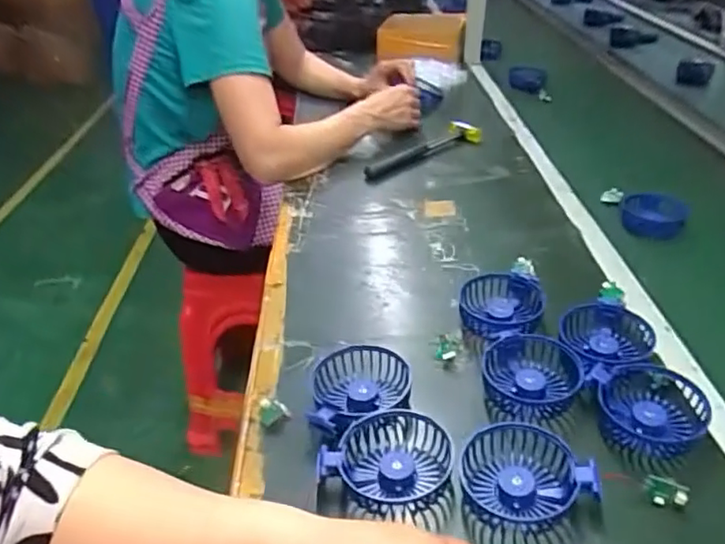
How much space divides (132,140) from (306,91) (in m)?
0.358

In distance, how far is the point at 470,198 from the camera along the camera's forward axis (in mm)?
850

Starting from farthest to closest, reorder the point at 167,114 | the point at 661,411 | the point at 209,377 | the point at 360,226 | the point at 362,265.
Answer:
1. the point at 209,377
2. the point at 167,114
3. the point at 360,226
4. the point at 362,265
5. the point at 661,411

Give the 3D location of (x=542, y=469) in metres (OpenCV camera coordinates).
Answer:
(0.143, 0.157, 0.445)

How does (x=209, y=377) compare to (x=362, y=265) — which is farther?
(x=209, y=377)

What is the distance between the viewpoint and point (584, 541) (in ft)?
1.310

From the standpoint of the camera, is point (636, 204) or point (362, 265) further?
point (636, 204)

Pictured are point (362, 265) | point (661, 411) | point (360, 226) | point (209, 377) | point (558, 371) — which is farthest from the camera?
point (209, 377)

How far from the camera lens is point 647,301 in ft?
2.062

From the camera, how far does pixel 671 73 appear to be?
1.373 meters

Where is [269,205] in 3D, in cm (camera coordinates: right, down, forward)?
(-14.9, -10.7, 99.5)

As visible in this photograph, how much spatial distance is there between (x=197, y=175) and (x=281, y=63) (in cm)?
31.8

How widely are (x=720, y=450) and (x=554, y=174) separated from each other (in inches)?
20.65

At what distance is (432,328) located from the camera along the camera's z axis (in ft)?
1.979

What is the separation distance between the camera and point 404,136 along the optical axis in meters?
1.003

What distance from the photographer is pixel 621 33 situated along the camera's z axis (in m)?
1.645

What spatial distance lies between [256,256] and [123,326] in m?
0.984

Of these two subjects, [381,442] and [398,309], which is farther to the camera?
[398,309]

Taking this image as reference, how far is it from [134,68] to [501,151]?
566 mm

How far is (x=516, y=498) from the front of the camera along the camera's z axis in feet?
1.383

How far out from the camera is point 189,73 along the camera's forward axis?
860 mm

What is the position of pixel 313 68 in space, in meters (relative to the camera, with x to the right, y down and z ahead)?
(-0.089, -0.381, 1.154)

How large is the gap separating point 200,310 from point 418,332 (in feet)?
2.262
